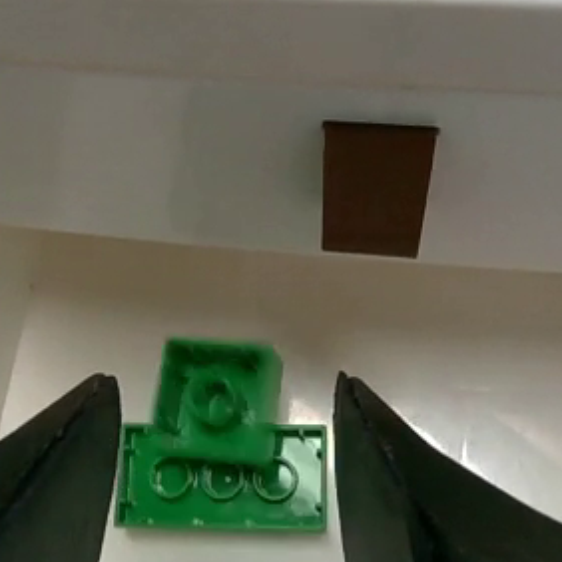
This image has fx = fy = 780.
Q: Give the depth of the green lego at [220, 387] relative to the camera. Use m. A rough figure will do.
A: 0.24
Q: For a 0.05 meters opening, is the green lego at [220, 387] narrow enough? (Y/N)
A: Y.
